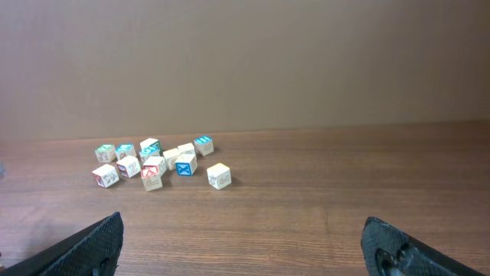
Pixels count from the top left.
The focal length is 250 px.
hey, quick one: which side does the pale cube at (x=106, y=150) need to scoot toward to be centred horizontally in the picture? right
Relative to the pale cube at (x=106, y=150), how far left/right, up/down and forward/back is the bird cube at (x=128, y=164), using the camera's directions? Answer in centimeters. A rough figure will do. 8 centimetres right; 2 centimetres down; 7 centimetres back
Is a finger opening of 9.7 centimetres too small for the bird cube at (x=128, y=164)? no
